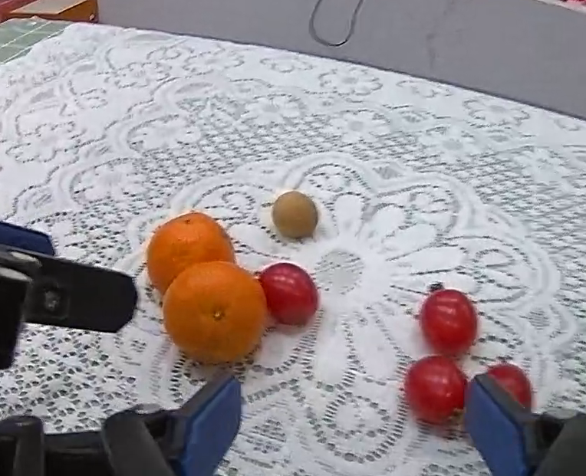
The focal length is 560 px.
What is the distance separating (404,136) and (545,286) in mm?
184

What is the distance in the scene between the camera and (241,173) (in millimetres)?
399

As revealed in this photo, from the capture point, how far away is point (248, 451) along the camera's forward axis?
0.759ft

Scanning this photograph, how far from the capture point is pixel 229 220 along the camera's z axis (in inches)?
14.01

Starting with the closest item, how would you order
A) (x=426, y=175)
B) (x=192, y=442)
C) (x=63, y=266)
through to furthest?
1. (x=192, y=442)
2. (x=63, y=266)
3. (x=426, y=175)

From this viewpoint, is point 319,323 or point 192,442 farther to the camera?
point 319,323

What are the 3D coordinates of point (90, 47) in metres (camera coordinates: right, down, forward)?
(-0.235, -0.216, 0.604)

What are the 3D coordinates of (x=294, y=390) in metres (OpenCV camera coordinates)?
(0.000, 0.069, 0.257)

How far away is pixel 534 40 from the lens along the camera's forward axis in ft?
4.521

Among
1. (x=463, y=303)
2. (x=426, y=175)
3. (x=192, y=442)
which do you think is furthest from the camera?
(x=426, y=175)

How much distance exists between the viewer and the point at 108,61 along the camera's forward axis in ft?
1.850

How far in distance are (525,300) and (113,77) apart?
0.432 m

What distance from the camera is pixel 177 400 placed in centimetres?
25.1

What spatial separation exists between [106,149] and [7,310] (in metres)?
0.341

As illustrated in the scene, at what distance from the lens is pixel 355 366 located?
26.9 cm

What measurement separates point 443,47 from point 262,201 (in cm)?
130.4

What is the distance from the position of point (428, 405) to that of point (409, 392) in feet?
0.036

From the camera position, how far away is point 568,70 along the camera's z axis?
1385 mm

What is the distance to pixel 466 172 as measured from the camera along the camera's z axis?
0.409 m

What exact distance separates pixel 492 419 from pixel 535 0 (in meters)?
1.495

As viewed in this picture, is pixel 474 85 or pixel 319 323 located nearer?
pixel 319 323

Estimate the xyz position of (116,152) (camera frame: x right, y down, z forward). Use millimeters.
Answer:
(-134, -65, 419)

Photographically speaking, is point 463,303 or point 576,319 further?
point 576,319
